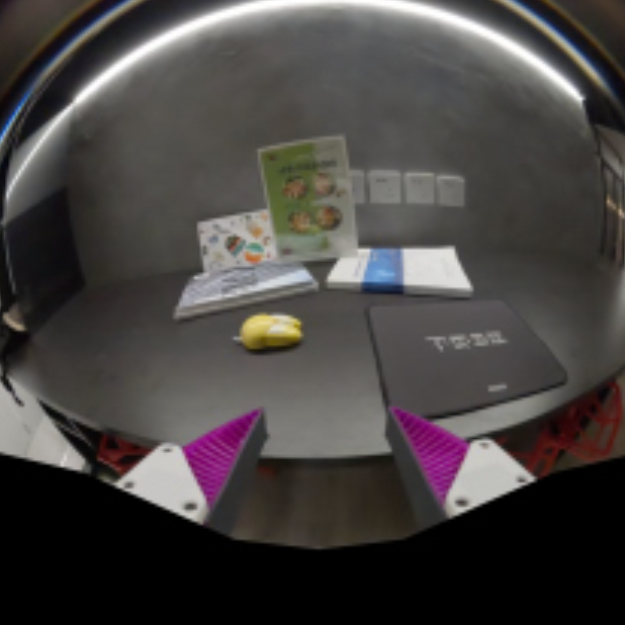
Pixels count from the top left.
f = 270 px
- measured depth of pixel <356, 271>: 56.7 centimeters
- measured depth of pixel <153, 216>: 70.1 centimeters
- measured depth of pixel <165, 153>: 60.4 centimeters
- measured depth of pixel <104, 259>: 76.2 centimeters
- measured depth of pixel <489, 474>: 6.5 centimeters
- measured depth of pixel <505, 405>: 23.7 centimeters
